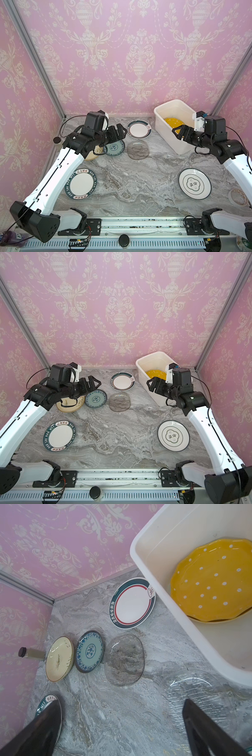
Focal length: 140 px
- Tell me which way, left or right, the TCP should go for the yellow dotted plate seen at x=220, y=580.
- right
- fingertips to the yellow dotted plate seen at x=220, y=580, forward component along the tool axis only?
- 27.2 cm
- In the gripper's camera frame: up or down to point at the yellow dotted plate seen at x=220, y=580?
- up
